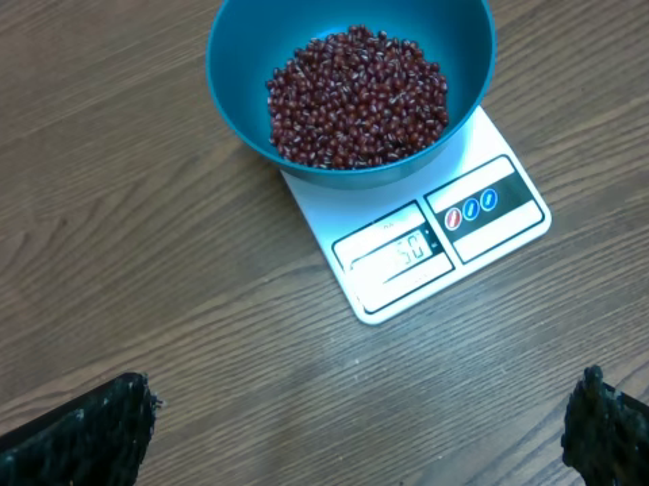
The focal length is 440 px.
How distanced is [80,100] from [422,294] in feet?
1.11

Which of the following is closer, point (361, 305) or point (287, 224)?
point (361, 305)

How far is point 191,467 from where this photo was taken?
29.7 centimetres

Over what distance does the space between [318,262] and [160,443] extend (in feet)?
0.53

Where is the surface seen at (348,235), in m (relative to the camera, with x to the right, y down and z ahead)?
(0.017, -0.005, 0.306)

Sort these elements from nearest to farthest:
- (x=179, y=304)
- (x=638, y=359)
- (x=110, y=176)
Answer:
(x=638, y=359)
(x=179, y=304)
(x=110, y=176)

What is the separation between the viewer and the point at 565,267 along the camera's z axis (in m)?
0.29

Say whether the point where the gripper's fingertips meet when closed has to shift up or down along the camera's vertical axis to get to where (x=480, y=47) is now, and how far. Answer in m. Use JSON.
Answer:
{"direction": "up", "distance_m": 0.151}

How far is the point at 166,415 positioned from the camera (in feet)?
1.02

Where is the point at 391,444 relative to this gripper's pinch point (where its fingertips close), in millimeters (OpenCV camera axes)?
(35, 97, 185)

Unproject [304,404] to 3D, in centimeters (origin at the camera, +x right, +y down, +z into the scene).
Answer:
(-1.2, 10.8, 29.7)

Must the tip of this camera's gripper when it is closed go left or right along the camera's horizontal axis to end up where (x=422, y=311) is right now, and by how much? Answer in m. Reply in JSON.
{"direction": "right", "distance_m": 0.060}

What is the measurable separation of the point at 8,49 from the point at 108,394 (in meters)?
0.48

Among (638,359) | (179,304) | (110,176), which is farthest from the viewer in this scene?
(110,176)

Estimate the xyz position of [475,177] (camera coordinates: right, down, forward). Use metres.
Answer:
(0.107, -0.046, 0.301)

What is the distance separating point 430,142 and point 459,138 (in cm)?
4.2

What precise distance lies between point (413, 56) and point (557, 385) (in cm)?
24.8

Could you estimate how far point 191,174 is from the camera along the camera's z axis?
0.36m

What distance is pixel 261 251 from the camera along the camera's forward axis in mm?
334

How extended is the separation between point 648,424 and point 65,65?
0.49 meters

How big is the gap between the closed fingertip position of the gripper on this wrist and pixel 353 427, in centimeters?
21.1

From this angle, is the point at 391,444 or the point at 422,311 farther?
the point at 422,311

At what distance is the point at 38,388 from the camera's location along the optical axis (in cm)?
33.1

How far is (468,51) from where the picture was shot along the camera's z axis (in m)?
0.27

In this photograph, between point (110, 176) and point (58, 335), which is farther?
point (110, 176)

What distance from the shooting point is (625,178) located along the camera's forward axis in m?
0.30

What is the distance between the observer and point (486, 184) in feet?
0.98
